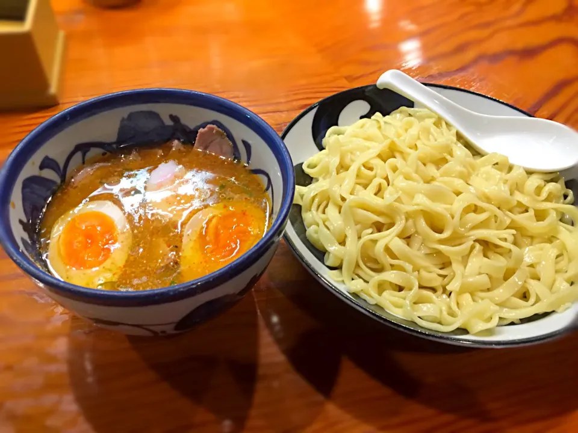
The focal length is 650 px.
Operator: Please report the distance between the lens and the spoon handle at 428,100. Reply in plain English.
Robot: Depth: 50.5 centimetres.
Operator: Please report the distance between the lens and point 56,267. Reply in plain English.
Robot: Depth: 35.1 centimetres.
Operator: Please report the distance between the lens and the sliced pork at 214,142. Reply in plain English.
Robot: Depth: 39.8 centimetres.
Operator: Please report the distance between the lens and the soft boiled egg at 90,244. Reply in plain English.
Robot: Depth: 36.9 centimetres.
